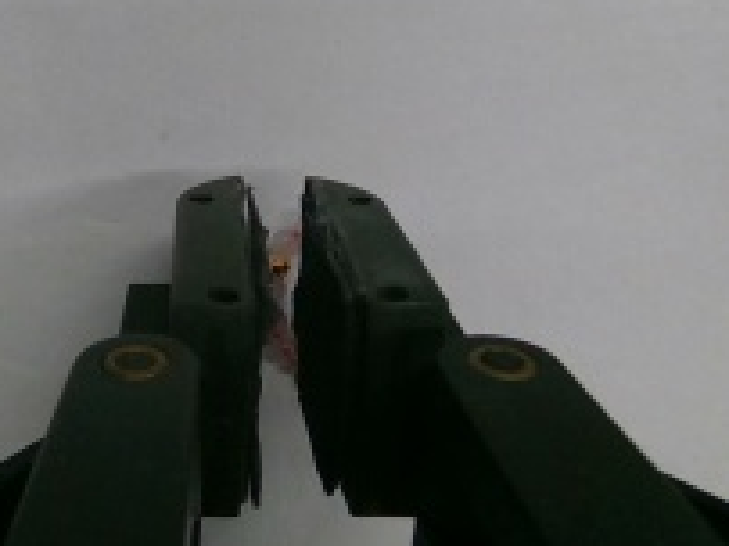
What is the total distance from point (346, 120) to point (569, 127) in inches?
1.59

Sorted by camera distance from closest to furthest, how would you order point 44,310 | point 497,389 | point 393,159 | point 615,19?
point 497,389, point 44,310, point 393,159, point 615,19

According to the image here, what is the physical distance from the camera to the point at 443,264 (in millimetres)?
126

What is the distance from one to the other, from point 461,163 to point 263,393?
0.053 meters

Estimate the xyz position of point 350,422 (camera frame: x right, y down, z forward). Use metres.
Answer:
(-0.002, 0.015, 0.081)

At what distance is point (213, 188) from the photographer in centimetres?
10.1

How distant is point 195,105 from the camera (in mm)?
114

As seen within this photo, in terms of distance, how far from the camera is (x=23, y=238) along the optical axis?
0.332ft

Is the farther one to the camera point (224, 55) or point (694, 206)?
point (694, 206)

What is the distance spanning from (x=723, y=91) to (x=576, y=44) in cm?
3.1

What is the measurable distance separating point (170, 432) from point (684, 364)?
105 millimetres

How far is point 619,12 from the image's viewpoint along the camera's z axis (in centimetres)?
14.8

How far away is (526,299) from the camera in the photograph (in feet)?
0.431

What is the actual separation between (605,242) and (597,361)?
0.065 feet

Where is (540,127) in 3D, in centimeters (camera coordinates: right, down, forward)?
(2.9, -2.5, 13.7)

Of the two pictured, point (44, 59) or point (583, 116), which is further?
point (583, 116)

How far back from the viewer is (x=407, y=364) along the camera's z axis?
0.260ft

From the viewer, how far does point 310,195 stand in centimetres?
9.9

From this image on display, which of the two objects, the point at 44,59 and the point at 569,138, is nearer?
the point at 44,59

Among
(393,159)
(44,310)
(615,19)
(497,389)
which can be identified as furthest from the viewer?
(615,19)

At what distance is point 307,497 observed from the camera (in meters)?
0.112

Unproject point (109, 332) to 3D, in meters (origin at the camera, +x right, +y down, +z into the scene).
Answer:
(-0.035, 0.008, 0.104)

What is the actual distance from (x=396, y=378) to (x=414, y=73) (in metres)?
0.066
